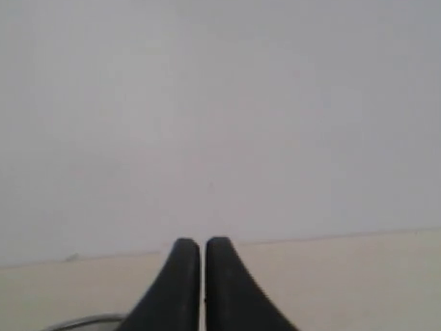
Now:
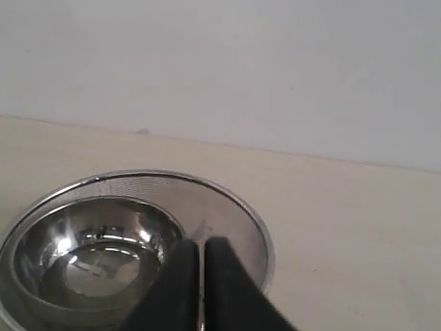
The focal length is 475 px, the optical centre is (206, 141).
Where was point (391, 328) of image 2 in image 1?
out of view
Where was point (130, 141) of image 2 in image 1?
[59, 272]
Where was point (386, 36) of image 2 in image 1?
[287, 122]
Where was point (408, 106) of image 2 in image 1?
[324, 181]
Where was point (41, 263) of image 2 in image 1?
out of view
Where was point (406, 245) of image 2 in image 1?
[353, 330]
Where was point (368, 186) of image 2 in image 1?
[306, 268]
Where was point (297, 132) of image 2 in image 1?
[228, 225]
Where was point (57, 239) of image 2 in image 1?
out of view
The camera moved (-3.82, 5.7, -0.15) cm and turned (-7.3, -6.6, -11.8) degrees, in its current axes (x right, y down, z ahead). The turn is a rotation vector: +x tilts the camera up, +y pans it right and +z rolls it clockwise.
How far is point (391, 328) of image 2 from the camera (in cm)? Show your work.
In image 1: out of view, so can't triangulate
Depth ≈ 41.1 cm
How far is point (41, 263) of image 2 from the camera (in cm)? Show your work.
In image 1: out of view, so can't triangulate
Depth ≈ 40.0 cm
